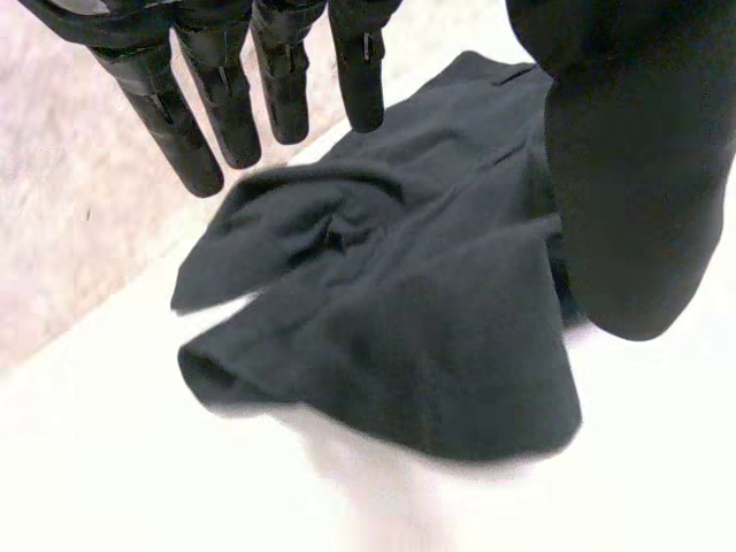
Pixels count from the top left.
1. How far does the spot at <131, 110> lie from the point of view of this shot in cm? Spell it out.
Fifty-six centimetres
2. Guess how far the spot at <39, 290> is from the lens. [cm] Spell it out.
Fifty-five centimetres
3. How far back from the lens is the spot at <86, 222> in cm? Spell it out.
Fifty-seven centimetres
